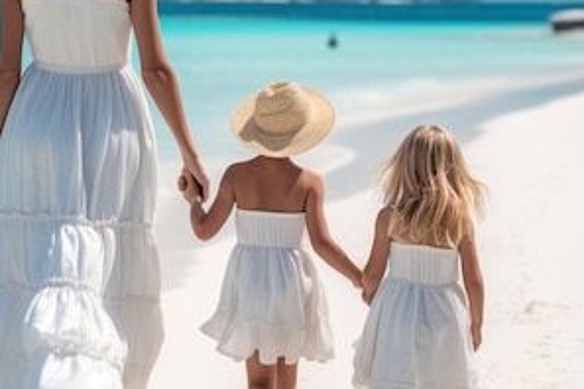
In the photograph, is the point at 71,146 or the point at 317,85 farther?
the point at 317,85

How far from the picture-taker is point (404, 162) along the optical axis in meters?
4.23

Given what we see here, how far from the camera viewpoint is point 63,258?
13.6 feet

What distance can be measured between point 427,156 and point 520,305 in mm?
2543

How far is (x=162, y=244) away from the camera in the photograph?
8938 mm

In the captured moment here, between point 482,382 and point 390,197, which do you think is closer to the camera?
point 390,197

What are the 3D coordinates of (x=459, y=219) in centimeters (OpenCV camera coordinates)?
(52, 8, 421)

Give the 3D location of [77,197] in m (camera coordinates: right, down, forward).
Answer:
(-0.69, 0.01, 4.22)

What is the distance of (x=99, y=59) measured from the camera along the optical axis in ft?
14.2

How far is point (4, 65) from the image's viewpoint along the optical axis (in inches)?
172

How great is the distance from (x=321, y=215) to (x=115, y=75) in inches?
32.4

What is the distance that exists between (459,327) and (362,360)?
0.33 m

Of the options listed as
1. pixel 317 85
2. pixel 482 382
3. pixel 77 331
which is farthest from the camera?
pixel 317 85

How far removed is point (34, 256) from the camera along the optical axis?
421 centimetres

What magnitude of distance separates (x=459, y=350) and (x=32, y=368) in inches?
52.7

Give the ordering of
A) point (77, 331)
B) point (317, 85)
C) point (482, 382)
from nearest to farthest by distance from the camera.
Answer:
1. point (77, 331)
2. point (482, 382)
3. point (317, 85)

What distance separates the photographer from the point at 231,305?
173 inches

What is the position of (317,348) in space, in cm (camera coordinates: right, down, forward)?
(8, 51, 440)

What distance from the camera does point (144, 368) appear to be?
447 centimetres

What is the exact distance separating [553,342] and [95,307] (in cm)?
243

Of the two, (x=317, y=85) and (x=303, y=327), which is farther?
(x=317, y=85)

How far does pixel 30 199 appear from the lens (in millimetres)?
4275

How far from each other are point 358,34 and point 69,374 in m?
61.5
